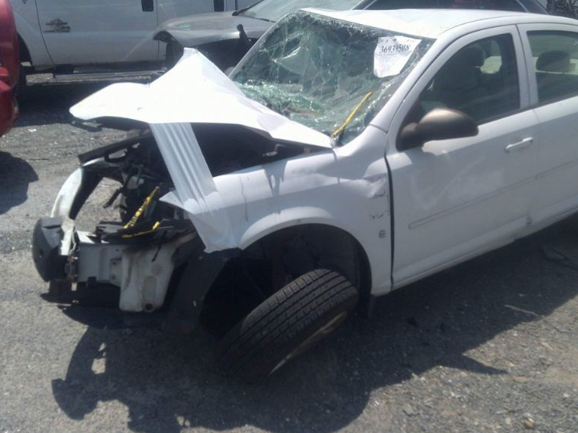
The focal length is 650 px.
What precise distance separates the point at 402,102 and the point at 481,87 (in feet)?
2.28

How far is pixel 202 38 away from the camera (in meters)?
6.52

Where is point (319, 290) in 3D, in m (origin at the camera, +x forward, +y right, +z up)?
(3.06, 0.15, -0.34)

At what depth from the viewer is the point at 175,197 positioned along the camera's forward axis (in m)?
2.81

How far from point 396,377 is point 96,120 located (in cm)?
199

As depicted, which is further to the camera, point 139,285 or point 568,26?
point 568,26

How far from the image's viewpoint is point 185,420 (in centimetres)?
298

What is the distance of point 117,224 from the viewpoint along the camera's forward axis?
10.9ft

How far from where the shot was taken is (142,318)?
3.07 meters

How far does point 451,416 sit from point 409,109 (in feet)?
4.98

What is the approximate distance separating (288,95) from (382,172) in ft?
3.18

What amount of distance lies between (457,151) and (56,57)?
250 inches

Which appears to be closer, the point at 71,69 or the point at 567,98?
the point at 567,98

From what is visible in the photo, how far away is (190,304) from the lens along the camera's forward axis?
9.64 feet

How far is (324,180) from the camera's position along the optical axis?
121 inches

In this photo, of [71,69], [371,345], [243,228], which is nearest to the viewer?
[243,228]

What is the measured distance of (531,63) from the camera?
12.9ft

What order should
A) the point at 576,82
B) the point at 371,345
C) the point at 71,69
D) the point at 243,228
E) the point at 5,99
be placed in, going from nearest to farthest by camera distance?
the point at 243,228 → the point at 371,345 → the point at 576,82 → the point at 5,99 → the point at 71,69

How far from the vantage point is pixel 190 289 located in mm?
2939

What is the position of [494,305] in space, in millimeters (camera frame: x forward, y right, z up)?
(4008, 1271, -549)

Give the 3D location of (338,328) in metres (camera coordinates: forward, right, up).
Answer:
(3.68, 0.28, -0.63)

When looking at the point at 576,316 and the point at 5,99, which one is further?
the point at 5,99

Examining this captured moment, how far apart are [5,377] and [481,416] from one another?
7.48 feet
